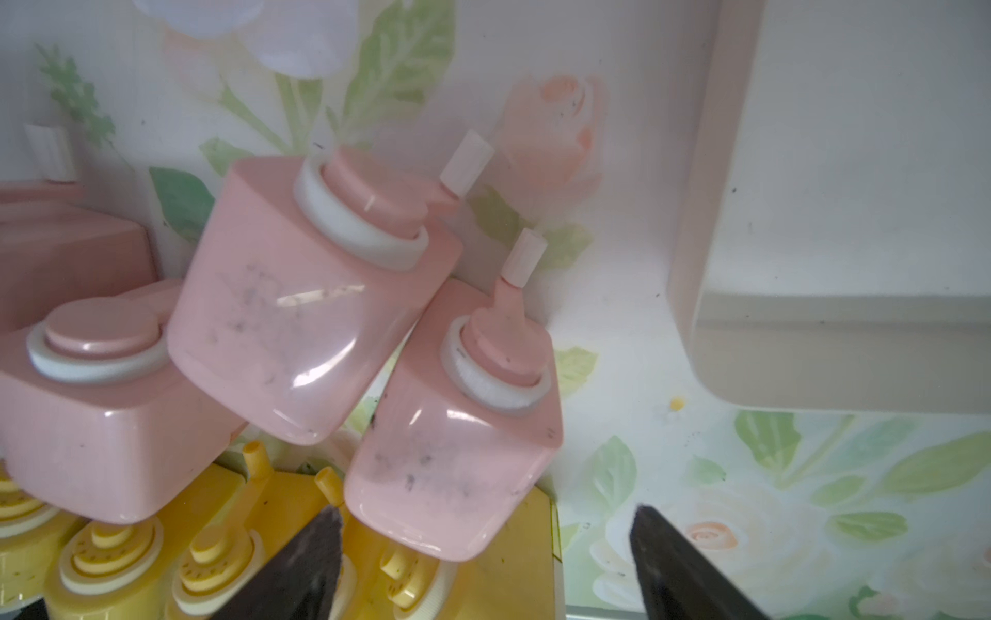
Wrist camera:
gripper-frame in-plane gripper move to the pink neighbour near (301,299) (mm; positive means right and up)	(-45, +56)
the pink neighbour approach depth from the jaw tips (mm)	13
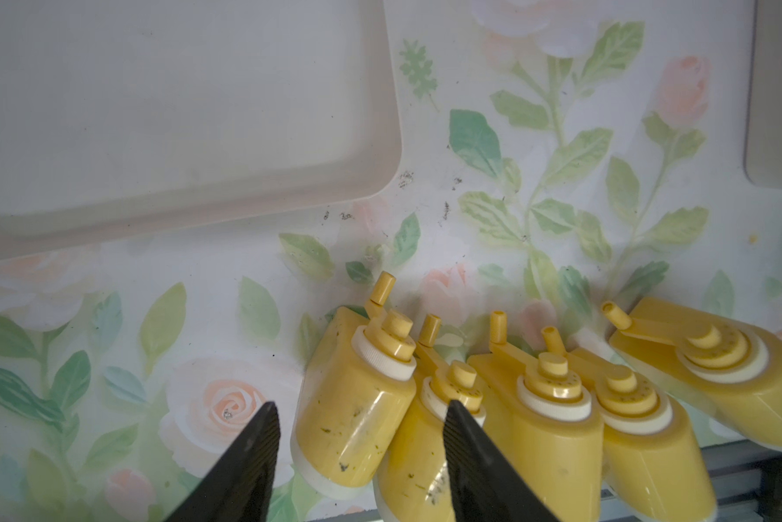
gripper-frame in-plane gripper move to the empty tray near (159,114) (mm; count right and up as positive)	(-134, +78)
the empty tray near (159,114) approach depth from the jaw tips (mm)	147
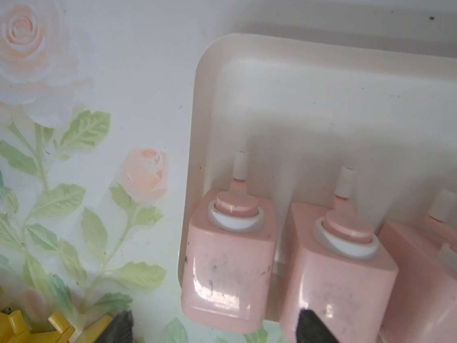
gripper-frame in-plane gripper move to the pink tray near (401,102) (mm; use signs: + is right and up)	(+135, +38)
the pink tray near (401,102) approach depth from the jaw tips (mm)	136
